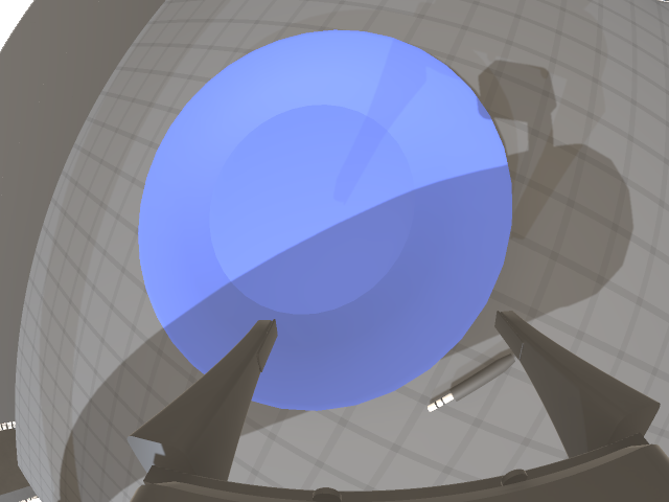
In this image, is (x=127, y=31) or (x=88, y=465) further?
(x=127, y=31)

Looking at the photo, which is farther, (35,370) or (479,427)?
(35,370)

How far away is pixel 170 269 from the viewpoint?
0.595 feet

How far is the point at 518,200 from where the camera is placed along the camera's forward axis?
0.495ft

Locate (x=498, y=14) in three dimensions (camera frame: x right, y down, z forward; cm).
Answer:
(11.0, -16.4, 16.7)

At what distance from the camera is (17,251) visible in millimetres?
307

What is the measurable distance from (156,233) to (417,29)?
0.698 feet

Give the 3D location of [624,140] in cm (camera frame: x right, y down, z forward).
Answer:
(17.3, -6.7, 13.6)

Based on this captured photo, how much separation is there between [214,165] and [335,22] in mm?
132

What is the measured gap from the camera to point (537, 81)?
0.15m

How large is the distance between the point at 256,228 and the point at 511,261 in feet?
0.45

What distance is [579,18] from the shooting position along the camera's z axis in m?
0.15

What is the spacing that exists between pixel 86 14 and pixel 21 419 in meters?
0.52

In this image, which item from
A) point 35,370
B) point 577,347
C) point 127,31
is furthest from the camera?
point 127,31

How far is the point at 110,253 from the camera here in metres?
0.22

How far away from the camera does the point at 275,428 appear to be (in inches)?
6.58

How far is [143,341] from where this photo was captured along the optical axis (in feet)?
0.65
